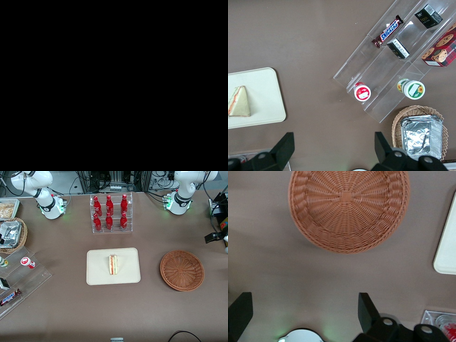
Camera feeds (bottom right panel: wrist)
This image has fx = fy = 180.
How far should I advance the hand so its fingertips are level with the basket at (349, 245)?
About 33.5 cm.
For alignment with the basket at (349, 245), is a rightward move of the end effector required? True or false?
True.
